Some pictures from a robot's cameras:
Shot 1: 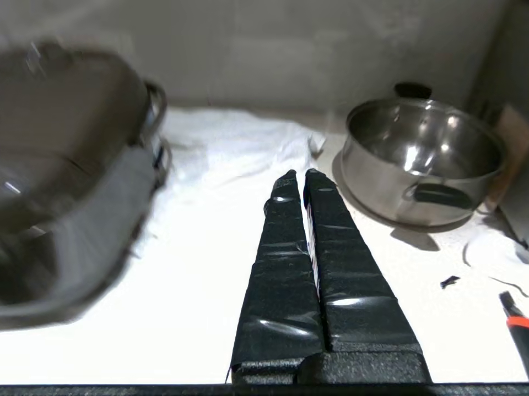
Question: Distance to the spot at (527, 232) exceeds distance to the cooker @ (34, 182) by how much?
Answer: 15.1 centimeters

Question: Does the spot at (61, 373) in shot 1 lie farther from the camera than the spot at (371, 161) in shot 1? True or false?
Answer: False

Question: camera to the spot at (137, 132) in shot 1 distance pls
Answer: 42.7 centimeters

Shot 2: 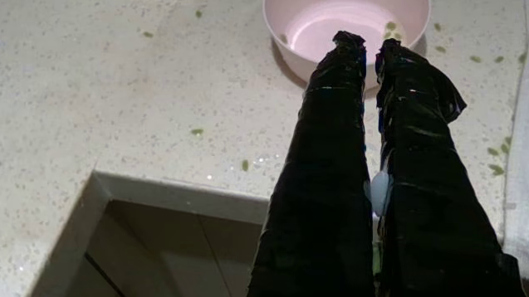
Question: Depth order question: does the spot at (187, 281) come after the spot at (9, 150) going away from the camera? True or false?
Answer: True

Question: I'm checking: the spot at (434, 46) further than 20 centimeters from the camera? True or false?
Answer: True

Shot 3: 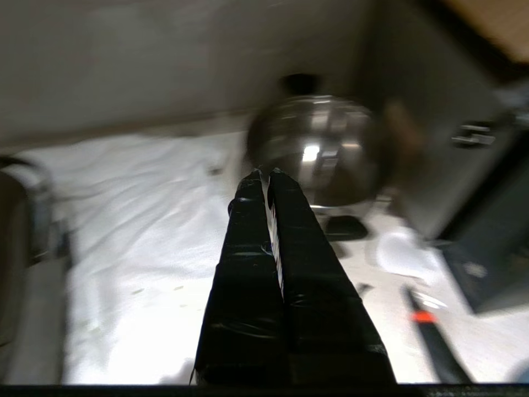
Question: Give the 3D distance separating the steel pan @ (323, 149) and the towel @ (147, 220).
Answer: 33.7 centimeters

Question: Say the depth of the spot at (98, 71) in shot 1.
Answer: 42.6 centimeters

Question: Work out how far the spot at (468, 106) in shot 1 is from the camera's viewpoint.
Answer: 66.2 centimeters

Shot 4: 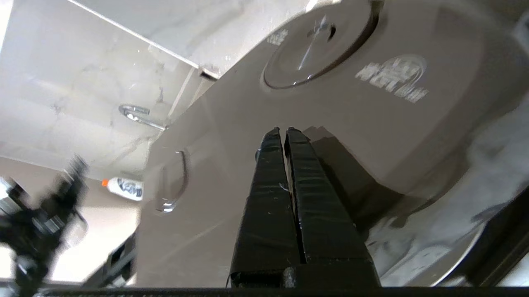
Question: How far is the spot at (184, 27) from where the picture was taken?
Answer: 63.3 centimeters

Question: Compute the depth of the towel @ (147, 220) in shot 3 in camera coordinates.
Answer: 59.1 centimeters

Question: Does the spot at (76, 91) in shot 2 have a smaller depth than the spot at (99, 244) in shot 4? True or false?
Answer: True

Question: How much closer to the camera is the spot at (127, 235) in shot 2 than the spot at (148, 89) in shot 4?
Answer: 74.4 centimeters

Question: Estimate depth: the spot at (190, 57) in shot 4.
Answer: 67.0 centimeters

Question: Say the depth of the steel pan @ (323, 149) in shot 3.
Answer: 65.1 centimeters

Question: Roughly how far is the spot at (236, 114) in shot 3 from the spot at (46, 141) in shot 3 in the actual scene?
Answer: 39.0 centimeters

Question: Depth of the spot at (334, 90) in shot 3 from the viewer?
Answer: 74.0 centimeters

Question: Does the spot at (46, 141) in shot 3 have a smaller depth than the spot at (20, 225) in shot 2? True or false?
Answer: False

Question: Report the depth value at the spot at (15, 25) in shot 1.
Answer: 75.1 centimeters

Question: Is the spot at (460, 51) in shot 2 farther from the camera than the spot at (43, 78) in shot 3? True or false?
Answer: False

